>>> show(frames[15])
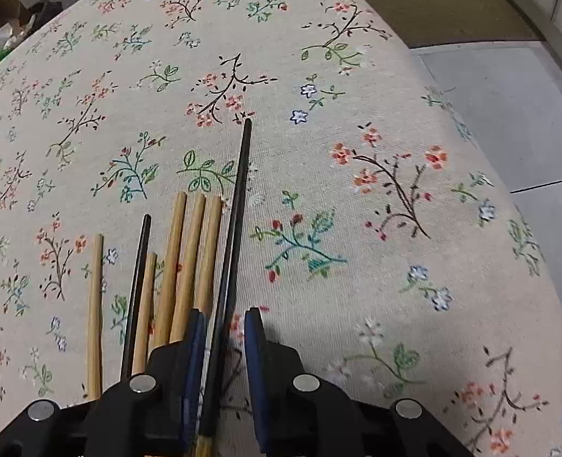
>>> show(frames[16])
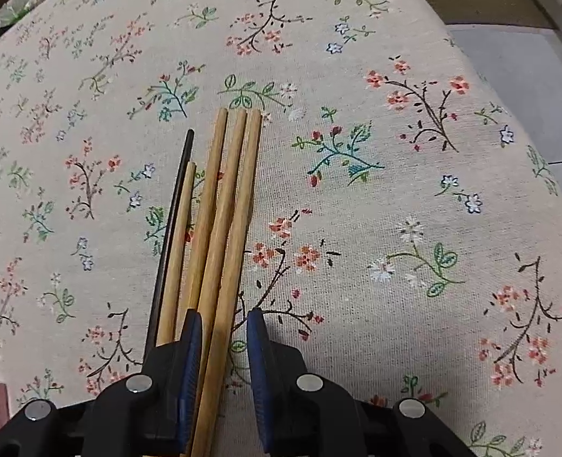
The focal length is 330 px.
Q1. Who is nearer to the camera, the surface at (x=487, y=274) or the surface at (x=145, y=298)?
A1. The surface at (x=487, y=274).

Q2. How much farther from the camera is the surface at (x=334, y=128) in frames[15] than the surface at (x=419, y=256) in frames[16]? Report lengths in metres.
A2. 0.029 m.

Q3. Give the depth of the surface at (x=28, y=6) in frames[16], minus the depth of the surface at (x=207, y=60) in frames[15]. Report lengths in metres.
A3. 0.168 m.

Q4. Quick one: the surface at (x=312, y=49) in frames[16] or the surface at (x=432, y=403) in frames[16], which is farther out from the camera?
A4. The surface at (x=312, y=49) in frames[16].

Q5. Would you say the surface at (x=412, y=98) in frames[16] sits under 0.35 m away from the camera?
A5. Yes.

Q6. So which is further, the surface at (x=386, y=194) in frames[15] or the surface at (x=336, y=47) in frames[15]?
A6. The surface at (x=336, y=47) in frames[15].

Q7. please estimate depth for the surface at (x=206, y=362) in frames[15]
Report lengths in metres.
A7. 0.139 m.

